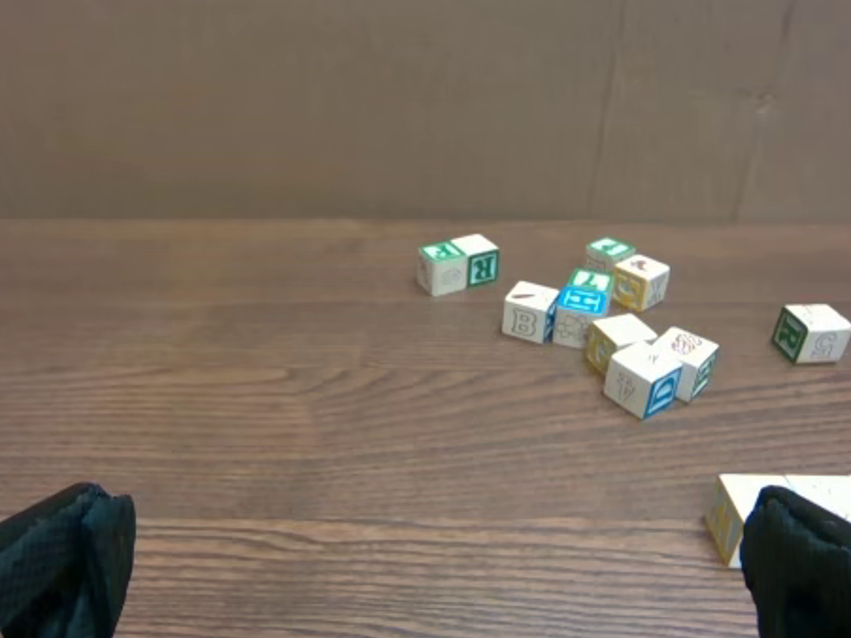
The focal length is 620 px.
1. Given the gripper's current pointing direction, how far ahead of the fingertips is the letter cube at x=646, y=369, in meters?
0.23 m
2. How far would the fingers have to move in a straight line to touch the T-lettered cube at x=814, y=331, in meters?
0.39 m
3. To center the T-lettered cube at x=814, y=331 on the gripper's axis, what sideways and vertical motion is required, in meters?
right: 0.25 m; down: 0.11 m
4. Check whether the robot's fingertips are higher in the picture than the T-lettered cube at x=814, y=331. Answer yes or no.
no
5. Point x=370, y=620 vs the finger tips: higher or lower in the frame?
lower
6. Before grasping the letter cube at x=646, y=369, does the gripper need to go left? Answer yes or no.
no
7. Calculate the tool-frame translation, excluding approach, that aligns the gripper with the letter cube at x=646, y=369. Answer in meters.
right: 0.13 m; down: 0.11 m
